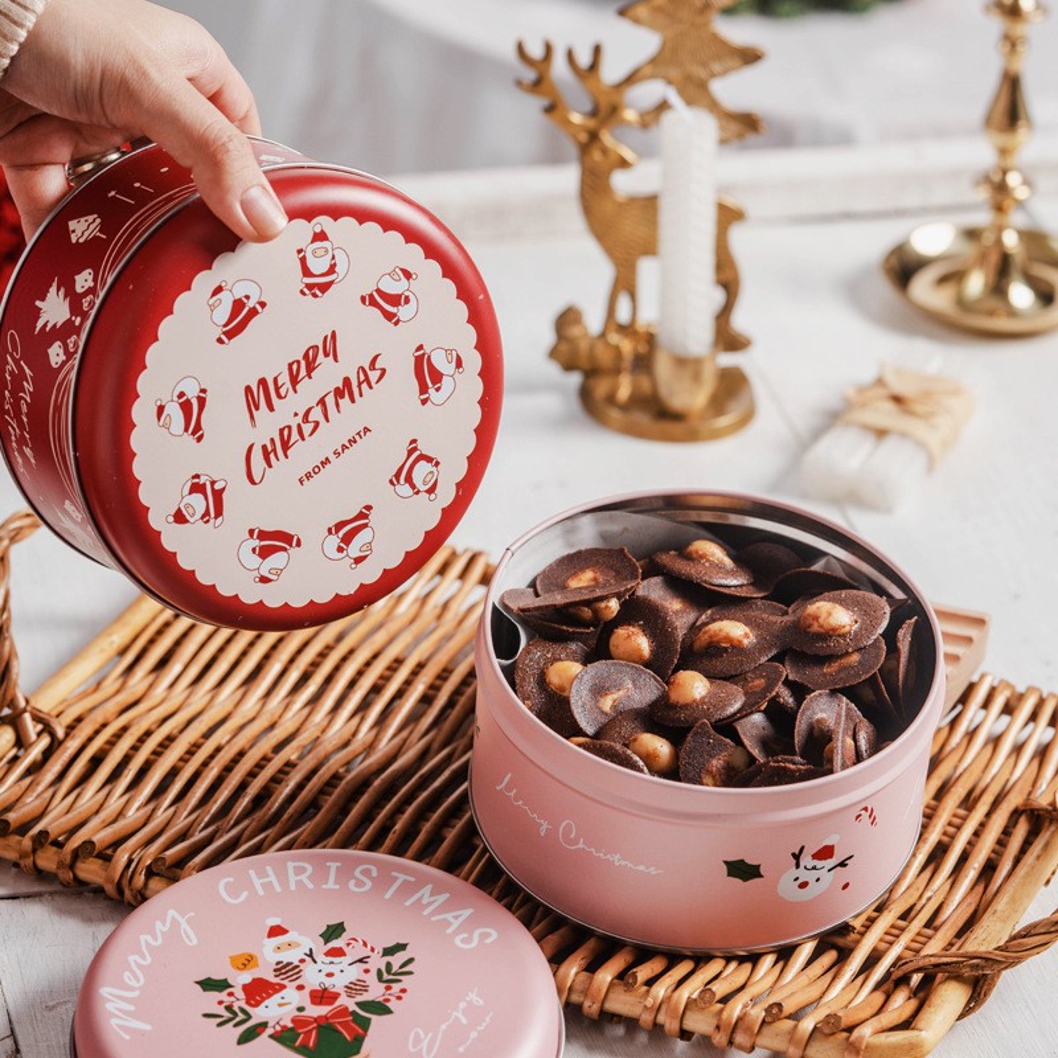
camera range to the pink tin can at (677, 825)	72.8 cm
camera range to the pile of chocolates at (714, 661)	77.8 cm
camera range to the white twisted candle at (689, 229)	102.0 cm
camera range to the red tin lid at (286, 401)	72.1 cm
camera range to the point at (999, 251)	113.6 cm
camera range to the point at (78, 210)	72.0 cm
